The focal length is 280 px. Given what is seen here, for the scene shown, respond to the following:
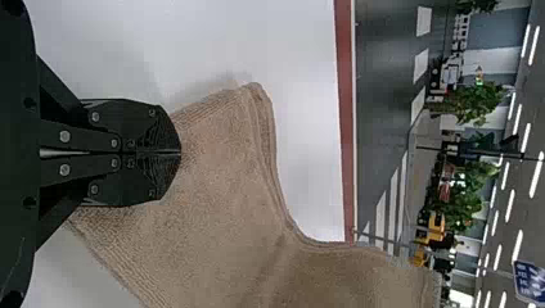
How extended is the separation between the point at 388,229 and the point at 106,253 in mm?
5675

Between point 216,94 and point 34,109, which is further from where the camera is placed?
point 216,94

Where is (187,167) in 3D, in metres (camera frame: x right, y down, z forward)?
(-0.068, 0.012, 0.221)

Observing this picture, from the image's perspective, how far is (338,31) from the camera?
2401 millimetres

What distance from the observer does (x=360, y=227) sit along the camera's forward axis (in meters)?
3.573

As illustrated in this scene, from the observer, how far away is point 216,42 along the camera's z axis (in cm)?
24.1

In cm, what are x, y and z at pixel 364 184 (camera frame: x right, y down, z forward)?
(116.1, 39.7, 351.9)

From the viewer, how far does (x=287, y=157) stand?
0.359 meters

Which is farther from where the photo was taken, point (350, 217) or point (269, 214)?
point (350, 217)

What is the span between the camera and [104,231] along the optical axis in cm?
17.6

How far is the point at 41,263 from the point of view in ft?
0.514

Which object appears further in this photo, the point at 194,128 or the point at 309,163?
the point at 309,163

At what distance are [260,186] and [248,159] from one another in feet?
0.117

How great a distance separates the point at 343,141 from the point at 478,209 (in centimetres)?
871.9

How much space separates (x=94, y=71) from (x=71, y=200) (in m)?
0.083

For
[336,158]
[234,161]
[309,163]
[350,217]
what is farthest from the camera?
[350,217]

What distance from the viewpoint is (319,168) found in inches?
17.52

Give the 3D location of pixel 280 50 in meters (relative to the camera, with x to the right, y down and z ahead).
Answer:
(0.009, -0.118, 0.320)

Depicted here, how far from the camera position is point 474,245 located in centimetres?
873.4

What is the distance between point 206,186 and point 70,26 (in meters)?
0.143

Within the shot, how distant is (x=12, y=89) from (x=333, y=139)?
0.431 m

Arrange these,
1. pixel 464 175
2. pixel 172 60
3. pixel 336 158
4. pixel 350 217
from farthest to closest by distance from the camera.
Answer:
pixel 464 175, pixel 350 217, pixel 336 158, pixel 172 60

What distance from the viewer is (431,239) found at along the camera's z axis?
25.551 ft
